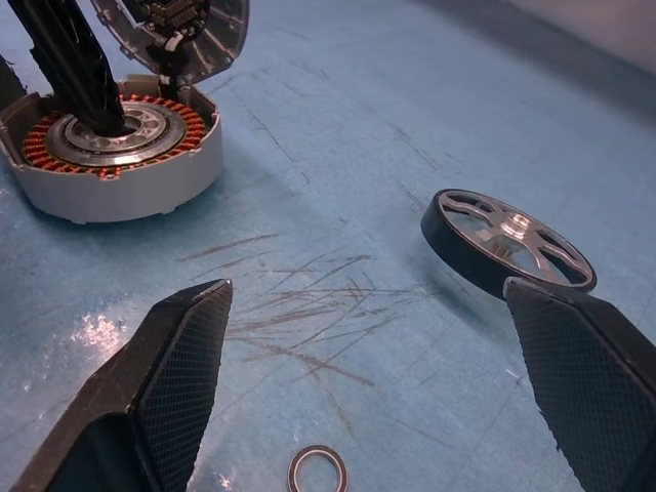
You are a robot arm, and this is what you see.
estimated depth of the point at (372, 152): 26.6cm
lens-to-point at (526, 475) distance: 15.3cm
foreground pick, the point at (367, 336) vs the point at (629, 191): The point at (367, 336)
